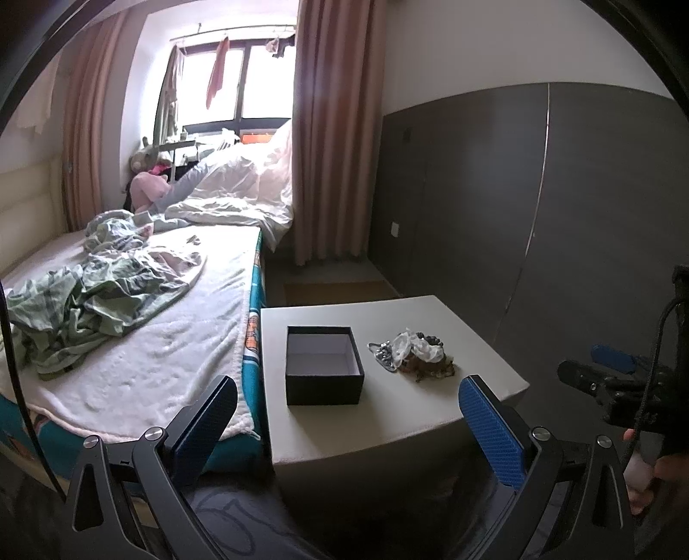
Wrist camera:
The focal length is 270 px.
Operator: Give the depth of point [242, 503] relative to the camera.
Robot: Somewhere near 22.0 cm.
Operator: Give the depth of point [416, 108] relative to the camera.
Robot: Somewhere near 122.9 cm.
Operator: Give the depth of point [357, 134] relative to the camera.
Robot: Somewhere near 161.7 cm.
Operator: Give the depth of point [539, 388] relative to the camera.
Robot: Somewhere near 66.2 cm.
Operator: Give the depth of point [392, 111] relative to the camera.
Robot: Somewhere near 151.0 cm.
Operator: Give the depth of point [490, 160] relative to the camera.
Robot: Somewhere near 81.6 cm.
